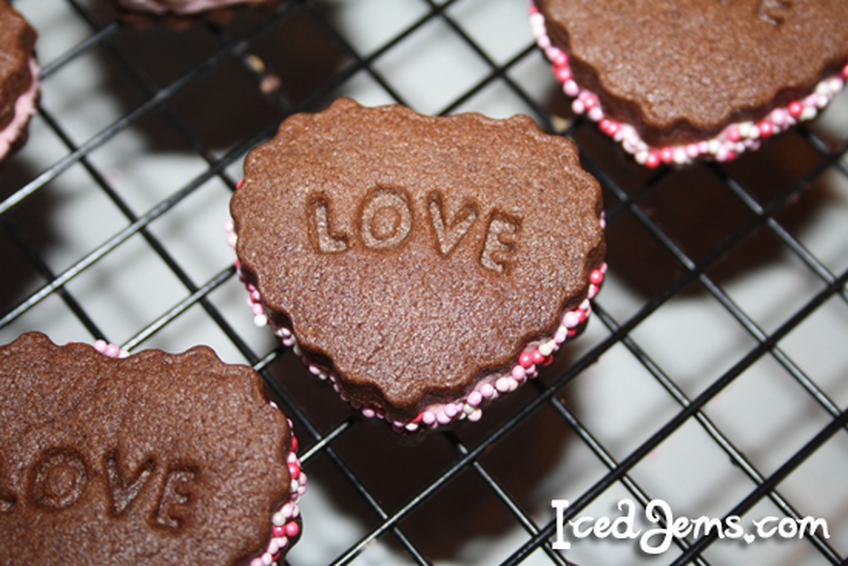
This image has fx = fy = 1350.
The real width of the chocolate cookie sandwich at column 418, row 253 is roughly 60 mm.
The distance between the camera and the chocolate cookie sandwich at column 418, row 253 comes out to 214 mm.
